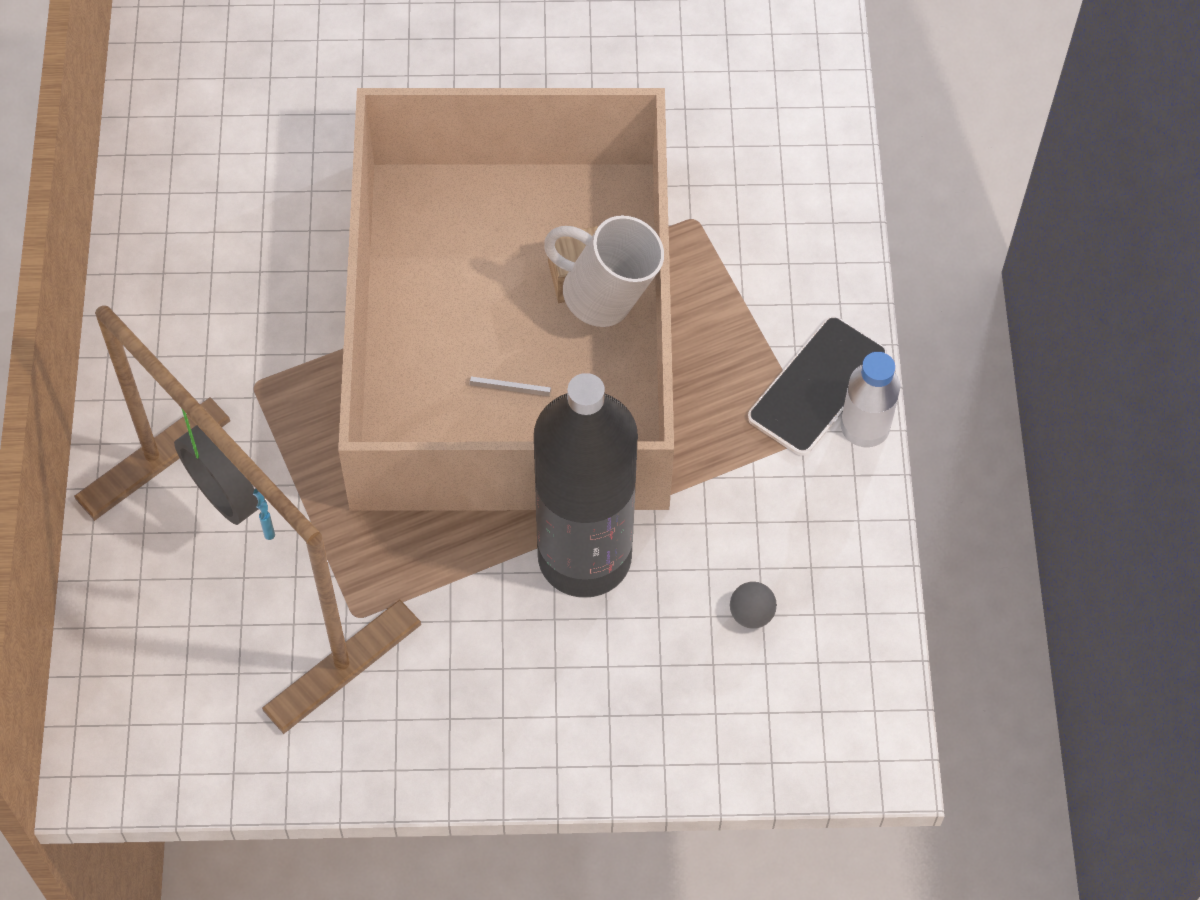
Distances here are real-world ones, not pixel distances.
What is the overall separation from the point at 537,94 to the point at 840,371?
1.309ft

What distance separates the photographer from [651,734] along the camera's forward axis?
6.853 feet

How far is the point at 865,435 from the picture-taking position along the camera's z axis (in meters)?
2.21

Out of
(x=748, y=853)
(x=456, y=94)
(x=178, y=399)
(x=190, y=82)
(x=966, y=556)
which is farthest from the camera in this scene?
(x=966, y=556)

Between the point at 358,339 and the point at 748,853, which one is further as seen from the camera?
the point at 748,853

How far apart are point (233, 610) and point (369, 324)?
1.064 feet

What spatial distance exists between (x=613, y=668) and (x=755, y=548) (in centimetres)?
18.0

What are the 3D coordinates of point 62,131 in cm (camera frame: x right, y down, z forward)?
(-50.8, -30.1, 220.8)

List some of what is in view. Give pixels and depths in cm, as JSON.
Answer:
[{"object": "bottle", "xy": [871, 401], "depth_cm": 215.5}]

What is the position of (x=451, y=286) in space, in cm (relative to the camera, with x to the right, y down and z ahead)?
(-14.7, -16.1, 230.5)

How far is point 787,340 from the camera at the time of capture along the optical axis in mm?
2283

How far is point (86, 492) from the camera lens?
2.19 metres

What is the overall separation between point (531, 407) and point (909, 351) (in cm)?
92.2

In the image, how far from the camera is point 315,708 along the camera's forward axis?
209.4 cm

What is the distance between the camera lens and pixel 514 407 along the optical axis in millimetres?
2241

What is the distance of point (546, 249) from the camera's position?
220.0cm

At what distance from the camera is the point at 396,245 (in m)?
2.33

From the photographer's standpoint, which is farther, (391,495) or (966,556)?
(966,556)
